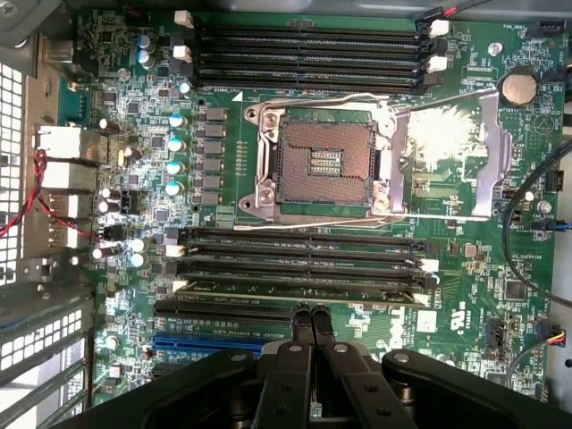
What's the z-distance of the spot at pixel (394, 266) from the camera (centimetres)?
21.1
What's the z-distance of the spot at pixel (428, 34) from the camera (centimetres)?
20.0
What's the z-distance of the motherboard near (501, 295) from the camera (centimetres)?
21.3
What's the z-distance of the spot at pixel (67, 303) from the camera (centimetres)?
19.8
